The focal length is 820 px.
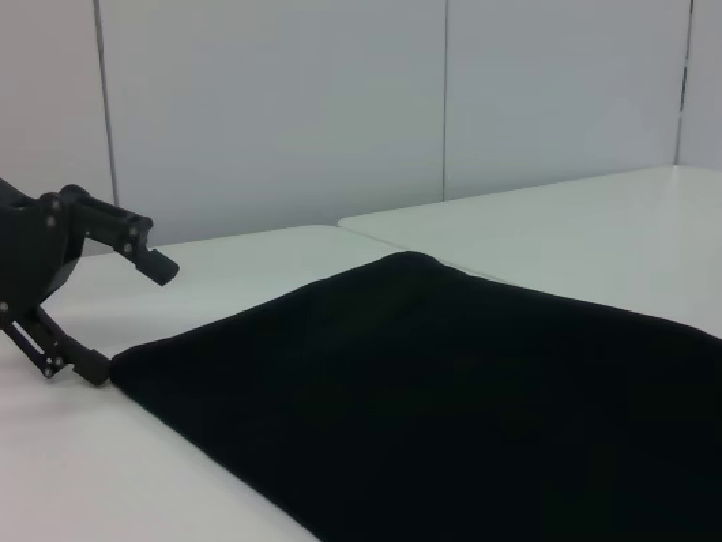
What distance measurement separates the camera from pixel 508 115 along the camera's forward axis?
3.326 feet

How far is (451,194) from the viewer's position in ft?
3.29

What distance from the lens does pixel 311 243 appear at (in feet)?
2.58

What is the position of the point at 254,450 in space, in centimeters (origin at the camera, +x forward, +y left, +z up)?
(38.9, 5.0, -8.4)

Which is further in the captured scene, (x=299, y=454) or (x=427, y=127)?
(x=427, y=127)

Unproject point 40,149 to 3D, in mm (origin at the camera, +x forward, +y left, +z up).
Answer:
(762, 293, 112)

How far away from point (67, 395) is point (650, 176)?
0.85 m

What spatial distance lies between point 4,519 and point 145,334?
0.701 feet

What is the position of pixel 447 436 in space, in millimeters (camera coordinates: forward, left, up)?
(401, -42, -80)

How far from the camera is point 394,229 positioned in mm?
837

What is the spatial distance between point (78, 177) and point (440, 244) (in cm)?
34.7

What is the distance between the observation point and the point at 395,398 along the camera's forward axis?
0.44 m

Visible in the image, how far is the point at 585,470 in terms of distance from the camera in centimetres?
36.9

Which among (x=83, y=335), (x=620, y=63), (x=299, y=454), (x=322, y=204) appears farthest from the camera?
(x=620, y=63)

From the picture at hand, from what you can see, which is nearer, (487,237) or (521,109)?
(487,237)

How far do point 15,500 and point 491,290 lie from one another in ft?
1.19

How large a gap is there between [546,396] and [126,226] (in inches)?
9.46

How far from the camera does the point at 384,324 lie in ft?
1.77

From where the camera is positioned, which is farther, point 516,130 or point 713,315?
point 516,130

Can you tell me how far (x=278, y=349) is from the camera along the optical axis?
0.49 meters

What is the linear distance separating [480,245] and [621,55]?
0.46 m

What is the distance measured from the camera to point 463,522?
0.33 metres

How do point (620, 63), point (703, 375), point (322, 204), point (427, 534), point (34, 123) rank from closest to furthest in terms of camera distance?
point (427, 534) < point (703, 375) < point (34, 123) < point (322, 204) < point (620, 63)
